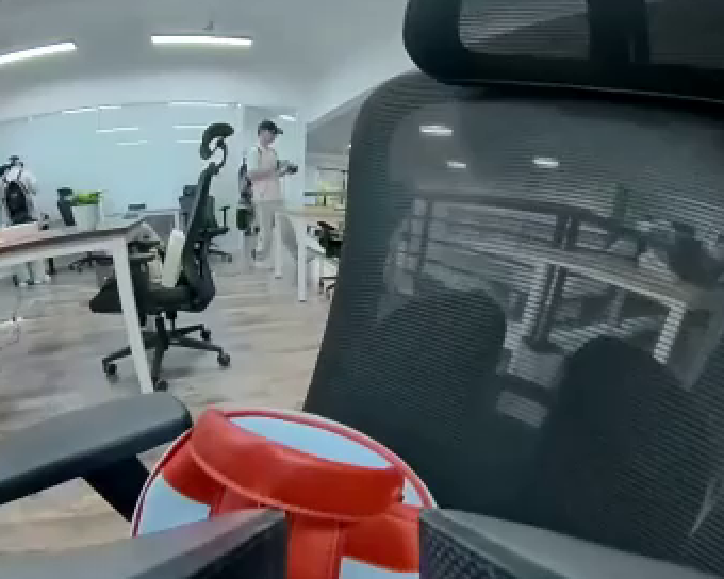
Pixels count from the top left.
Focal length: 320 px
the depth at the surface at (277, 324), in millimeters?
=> 2263 mm
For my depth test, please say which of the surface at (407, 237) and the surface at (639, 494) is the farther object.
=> The surface at (407, 237)
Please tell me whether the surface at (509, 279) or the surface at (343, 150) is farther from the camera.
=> The surface at (343, 150)
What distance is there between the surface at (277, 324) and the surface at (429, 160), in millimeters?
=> 2091 mm
